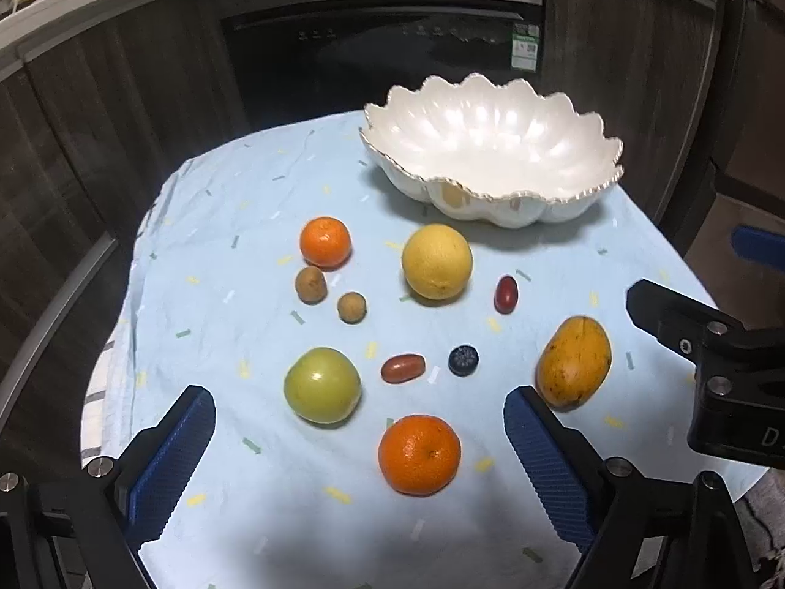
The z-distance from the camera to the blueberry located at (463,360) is 9.7 inches.
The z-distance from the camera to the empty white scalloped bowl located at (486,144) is 16.9 inches.
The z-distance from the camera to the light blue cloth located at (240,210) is 15.6 inches.
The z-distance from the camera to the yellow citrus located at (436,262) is 10.4 inches.
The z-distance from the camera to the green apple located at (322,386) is 8.3 inches.
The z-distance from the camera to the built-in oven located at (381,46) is 21.9 inches.
